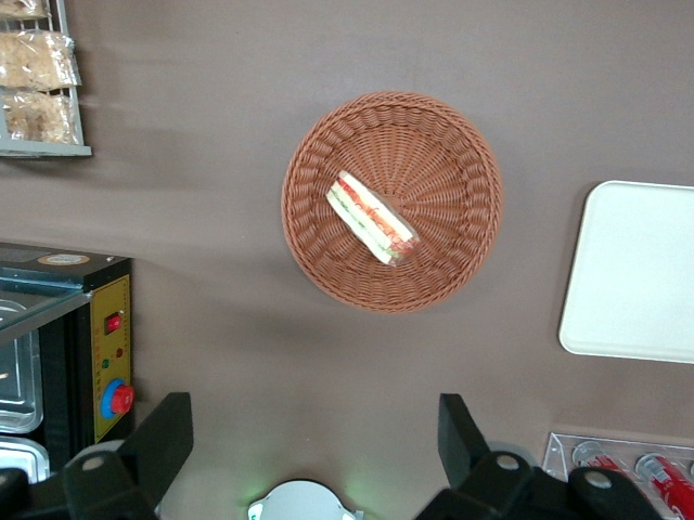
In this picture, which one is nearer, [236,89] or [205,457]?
[236,89]

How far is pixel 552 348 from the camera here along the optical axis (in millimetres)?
658

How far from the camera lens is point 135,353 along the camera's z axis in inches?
26.86

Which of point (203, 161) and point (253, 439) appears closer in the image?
point (203, 161)

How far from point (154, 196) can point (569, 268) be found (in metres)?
0.629

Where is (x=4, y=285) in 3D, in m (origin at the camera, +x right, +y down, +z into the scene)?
(-0.437, 0.025, 0.529)

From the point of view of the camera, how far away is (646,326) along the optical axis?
0.641m

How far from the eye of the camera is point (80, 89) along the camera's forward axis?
0.590m

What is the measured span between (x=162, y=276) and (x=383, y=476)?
496 mm

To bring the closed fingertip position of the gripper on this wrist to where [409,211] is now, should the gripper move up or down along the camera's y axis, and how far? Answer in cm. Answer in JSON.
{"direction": "up", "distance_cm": 13.0}

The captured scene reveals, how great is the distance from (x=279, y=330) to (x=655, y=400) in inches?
24.19

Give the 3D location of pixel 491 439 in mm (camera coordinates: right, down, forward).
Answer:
(236, 290, 698)

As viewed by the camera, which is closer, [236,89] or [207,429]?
[236,89]

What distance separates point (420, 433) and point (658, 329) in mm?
405

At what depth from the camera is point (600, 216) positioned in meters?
0.605

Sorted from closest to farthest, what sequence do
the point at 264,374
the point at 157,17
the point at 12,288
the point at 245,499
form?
the point at 12,288 → the point at 157,17 → the point at 264,374 → the point at 245,499

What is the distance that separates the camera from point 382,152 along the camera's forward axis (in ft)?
1.919

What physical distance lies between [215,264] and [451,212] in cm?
36.2

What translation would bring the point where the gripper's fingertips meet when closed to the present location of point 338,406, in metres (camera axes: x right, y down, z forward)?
(-0.006, 0.181, 0.529)

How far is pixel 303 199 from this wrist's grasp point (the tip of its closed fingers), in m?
0.448

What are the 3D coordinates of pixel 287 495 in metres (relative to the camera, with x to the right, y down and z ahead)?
(-0.103, 0.380, 0.691)

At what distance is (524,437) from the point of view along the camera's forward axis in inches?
27.37

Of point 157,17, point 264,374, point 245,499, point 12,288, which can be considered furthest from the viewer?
point 245,499

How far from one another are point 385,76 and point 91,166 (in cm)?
44.5

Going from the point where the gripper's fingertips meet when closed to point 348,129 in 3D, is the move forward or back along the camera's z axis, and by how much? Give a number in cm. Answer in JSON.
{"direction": "forward", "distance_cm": 40.2}

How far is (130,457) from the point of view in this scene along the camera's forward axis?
0.112 meters

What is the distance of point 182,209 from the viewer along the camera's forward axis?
62.6 centimetres
